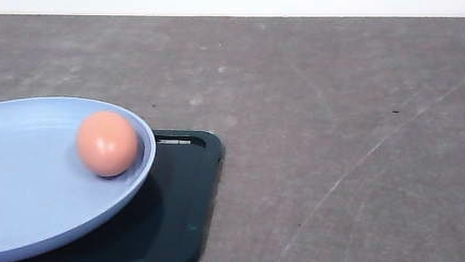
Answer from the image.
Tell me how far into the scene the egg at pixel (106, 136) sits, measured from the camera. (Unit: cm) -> 33.9 centimeters.
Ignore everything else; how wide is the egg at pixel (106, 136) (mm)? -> 47 millimeters.
